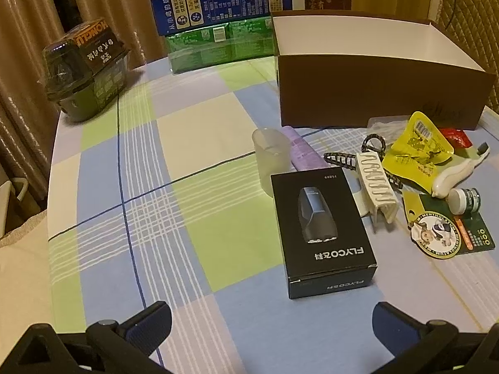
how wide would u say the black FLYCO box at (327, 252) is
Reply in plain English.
Around 7.8 cm across.
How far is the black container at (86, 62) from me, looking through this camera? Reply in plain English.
Approximately 43.0 cm.
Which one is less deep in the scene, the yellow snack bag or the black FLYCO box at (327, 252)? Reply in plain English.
Closer: the black FLYCO box
